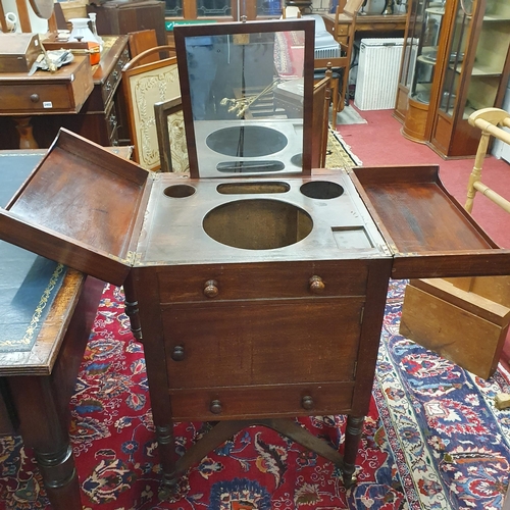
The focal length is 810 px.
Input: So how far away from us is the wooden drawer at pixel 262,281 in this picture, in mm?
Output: roughly 1833 mm
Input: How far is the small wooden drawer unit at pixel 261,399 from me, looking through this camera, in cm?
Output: roughly 202.9 cm
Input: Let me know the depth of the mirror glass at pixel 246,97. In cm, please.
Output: roughly 210.3 cm
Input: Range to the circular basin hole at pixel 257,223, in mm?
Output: roughly 2138 mm
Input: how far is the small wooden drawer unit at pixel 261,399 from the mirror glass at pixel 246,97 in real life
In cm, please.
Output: roughly 77.3 cm
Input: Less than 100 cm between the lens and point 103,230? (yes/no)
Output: no
